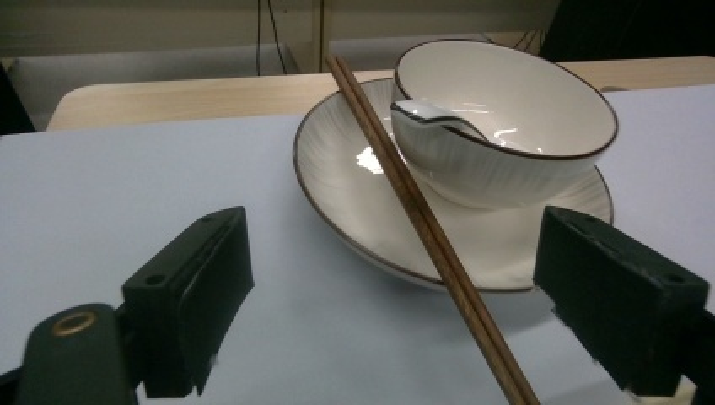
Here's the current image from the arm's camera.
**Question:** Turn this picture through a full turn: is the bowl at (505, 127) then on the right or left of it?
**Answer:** Right

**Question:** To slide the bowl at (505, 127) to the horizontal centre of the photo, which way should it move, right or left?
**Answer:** Left

